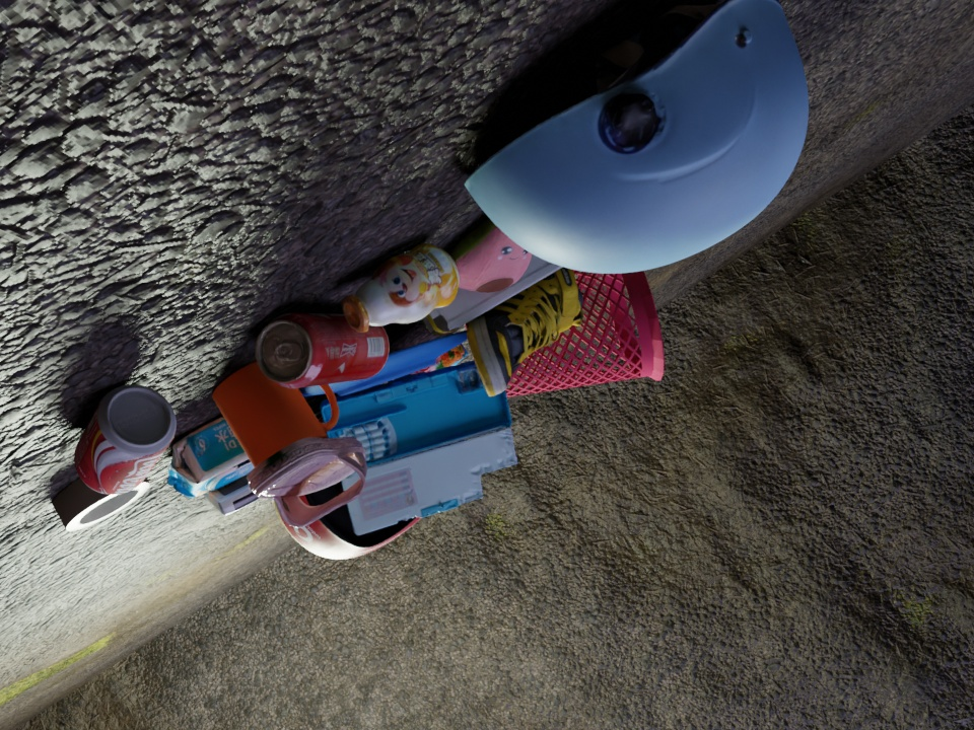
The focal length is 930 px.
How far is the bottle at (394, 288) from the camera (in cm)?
85.1
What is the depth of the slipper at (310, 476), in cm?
92.5
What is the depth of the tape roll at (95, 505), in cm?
95.8
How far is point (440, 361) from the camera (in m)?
1.304
